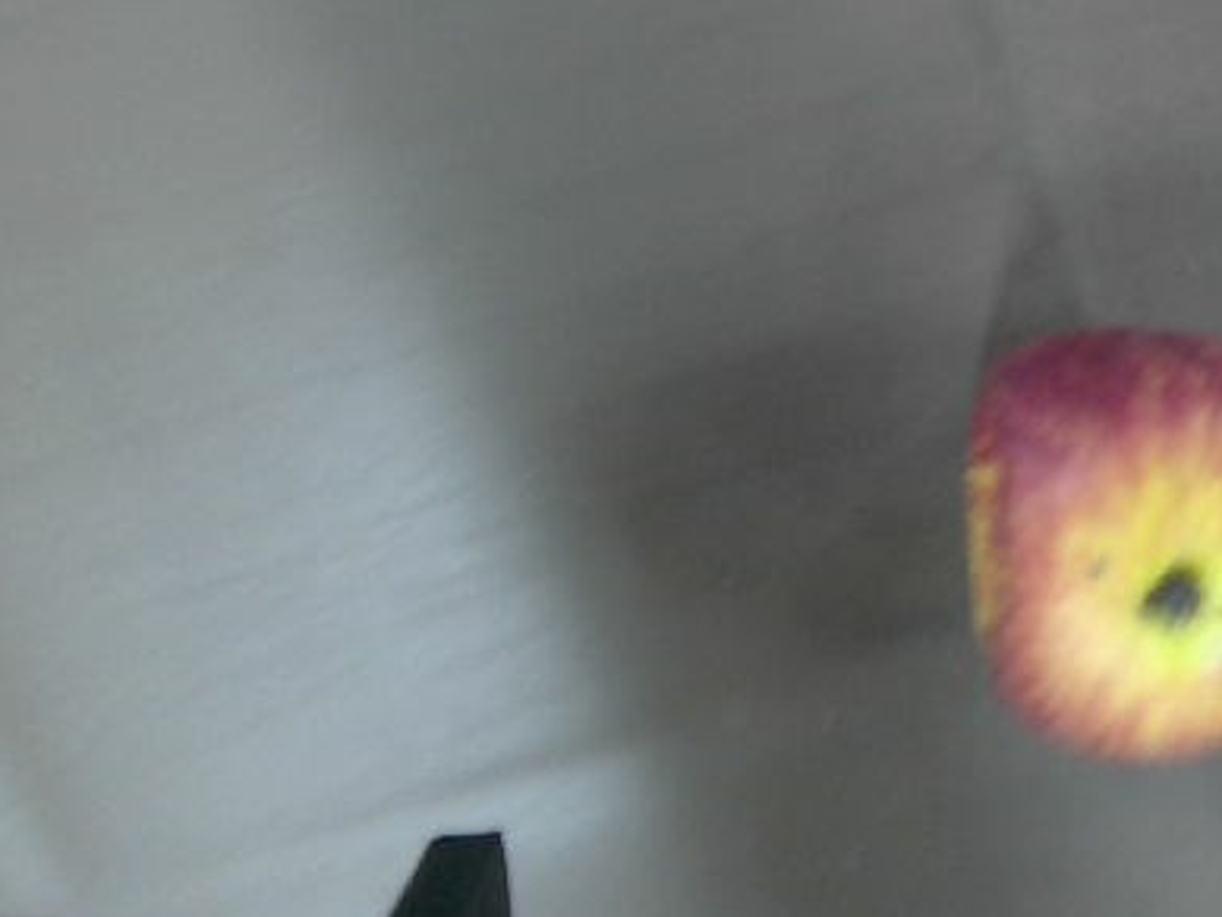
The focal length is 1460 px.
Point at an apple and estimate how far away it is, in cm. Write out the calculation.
Pixel: (1151, 490)
Edge pixels: (1157, 332), (1157, 761)
Size in the image = 761 - 332 = 429 px
Physical size ≈ 7.2 cm
Depth = focal length × physical size / size in the image = 1460 × 7.2 / 429 = 24.5 cm
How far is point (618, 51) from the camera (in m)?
0.283
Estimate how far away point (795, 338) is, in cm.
29.3
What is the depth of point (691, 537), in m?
0.300
